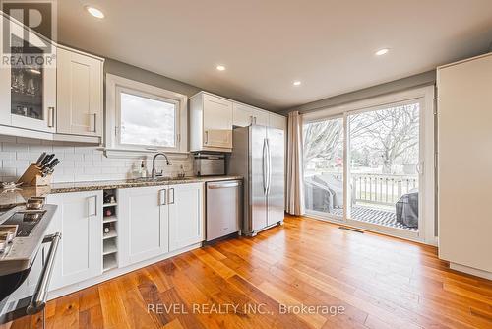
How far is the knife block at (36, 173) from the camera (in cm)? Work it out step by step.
Edge pixels: (17, 180), (51, 180)
Actual size ≈ 29.4 cm
Size in the image = 51 - 17 = 34 px
Focal length ≈ 190 px
Depth = focal length * actual size / size in the image = 190 * 29.4 / 34 = 164.3 cm
